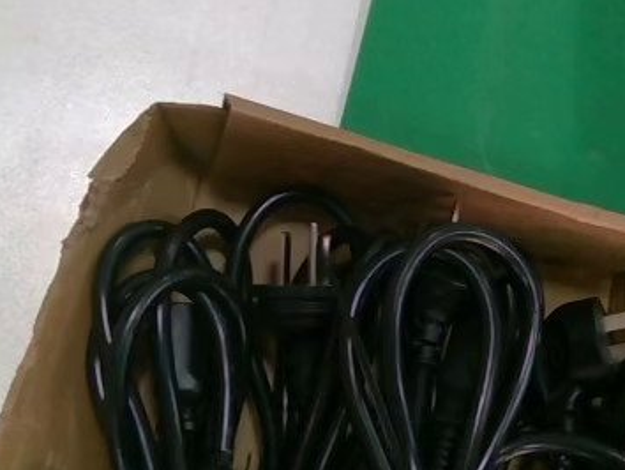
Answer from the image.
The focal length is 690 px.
**Would you say the spot at pixel (255, 175) or the squarish brown box near (45, 407) is farther from the camera?**
the spot at pixel (255, 175)

**Which is further off, the spot at pixel (309, 90) or the spot at pixel (442, 467)?**
the spot at pixel (309, 90)

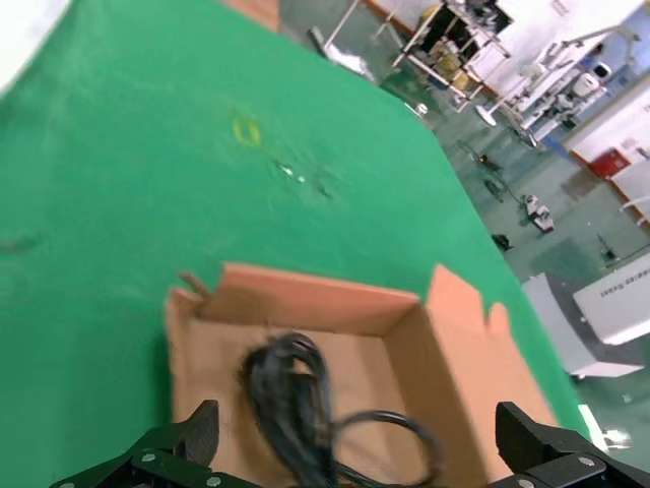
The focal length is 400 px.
**Would you say the spot at pixel (588, 139) or the box near (305, 300) is farther from the camera?**
the spot at pixel (588, 139)

**Which is further off, the spot at pixel (116, 438) or the spot at pixel (202, 256)?**
the spot at pixel (202, 256)

